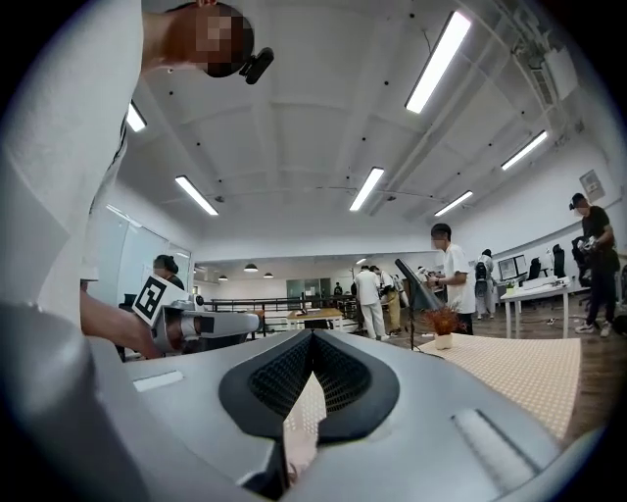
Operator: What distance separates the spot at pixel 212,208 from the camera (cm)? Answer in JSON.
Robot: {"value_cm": 250}
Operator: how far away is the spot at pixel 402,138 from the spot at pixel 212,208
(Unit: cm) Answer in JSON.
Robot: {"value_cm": 386}
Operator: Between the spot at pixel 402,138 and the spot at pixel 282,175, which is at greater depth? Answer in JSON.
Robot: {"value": "spot at pixel 282,175"}
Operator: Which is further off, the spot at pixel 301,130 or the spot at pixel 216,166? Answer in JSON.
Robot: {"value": "spot at pixel 216,166"}
